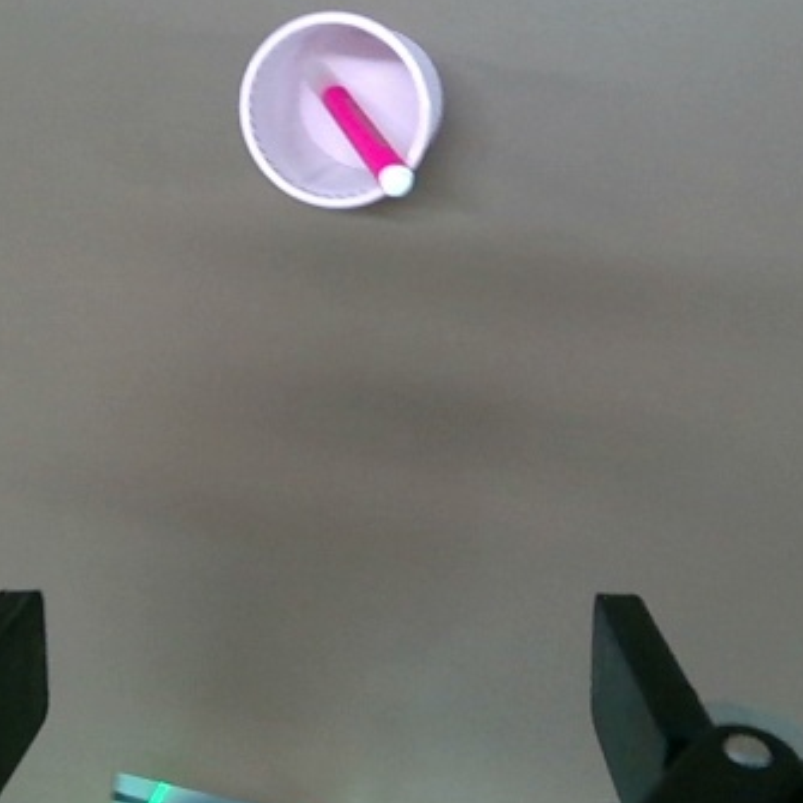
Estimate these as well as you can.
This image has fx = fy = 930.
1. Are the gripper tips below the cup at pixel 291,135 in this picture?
Yes.
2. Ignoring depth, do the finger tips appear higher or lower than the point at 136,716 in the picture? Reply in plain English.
The finger tips are higher in the picture.
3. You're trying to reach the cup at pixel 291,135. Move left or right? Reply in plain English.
Relative to the end effector, the cup at pixel 291,135 falls on the left.
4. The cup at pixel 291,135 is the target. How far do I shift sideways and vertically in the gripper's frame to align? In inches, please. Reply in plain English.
Aligning the claw with the cup at pixel 291,135 in the end effector's frame takes 2 in left and 4 in up.
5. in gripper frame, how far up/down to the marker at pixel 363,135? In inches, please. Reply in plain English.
The gripper's vertical error to the marker at pixel 363,135, expressed in its own frame, is 4 in up.
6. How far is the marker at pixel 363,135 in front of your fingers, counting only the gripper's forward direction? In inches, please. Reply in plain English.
Moving straight along its axis, the tool tip reaches the level of the marker at pixel 363,135 after 12 in.
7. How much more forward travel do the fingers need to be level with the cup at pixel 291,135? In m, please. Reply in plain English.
Moving straight along its axis, the tool tip reaches the level of the cup at pixel 291,135 after 0.34 m.
